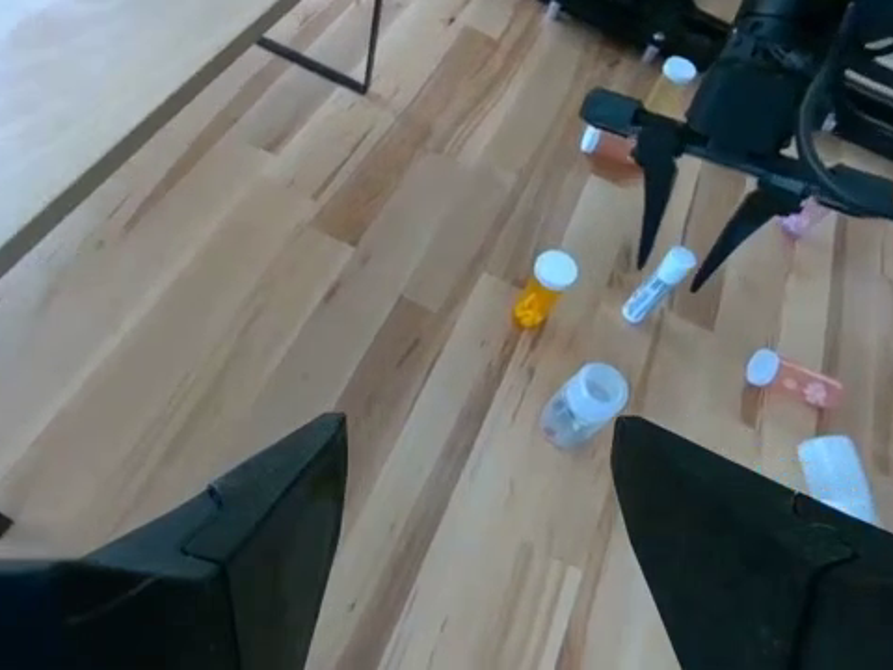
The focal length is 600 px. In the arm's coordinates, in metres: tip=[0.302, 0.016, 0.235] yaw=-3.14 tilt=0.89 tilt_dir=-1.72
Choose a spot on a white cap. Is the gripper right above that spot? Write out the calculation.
White cap: at (555, 268)
Going straight down, the gripper lands at: (373, 605)
Gap right in the image ≈ 0.097 m
Gap up in the image ≈ 0.189 m
Image right, in the arm's axes = (cos(yaw), sin(yaw)) = (cos(-3.14), sin(-3.14)) = (-1.000, -0.002)
Image up, in the arm's axes = (-sin(yaw), cos(yaw)) = (0.002, -1.000)
Move = gap right × image right + gap up × image up = 0.097 × (-1.000, -0.002) + 0.189 × (0.002, -1.000) = (-0.097, -0.189) m
Target = tip + move = (0.302, 0.016) + (-0.097, -0.189) = (0.205, -0.173) m
Length of the move = √((-0.097)² + (-0.189)²) = 0.212 m
Lined up (within 0.02 m)? 0.212 ≥ 0.02, so no
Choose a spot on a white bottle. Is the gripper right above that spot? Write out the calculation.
White bottle: at (679, 261)
Going straight down, the gripper lands at: (373, 605)
Gap right in the image ≈ 0.178 m
Gap up in the image ≈ 0.199 m
Image right, in the arm's axes = (cos(yaw), sin(yaw)) = (cos(-3.14), sin(-3.14)) = (-1.000, -0.002)
Image up, in the arm's axes = (-sin(yaw), cos(yaw)) = (0.002, -1.000)
Move = gap right × image right + gap up × image up = 0.178 × (-1.000, -0.002) + 0.199 × (0.002, -1.000) = (-0.178, -0.199) m
Target = tip + move = (0.302, 0.016) + (-0.178, -0.199) = (0.124, -0.183) m
Length of the move = √((-0.178)² + (-0.199)²) = 0.267 m
Lined up (within 0.02 m)? 0.267 ≥ 0.02, so no
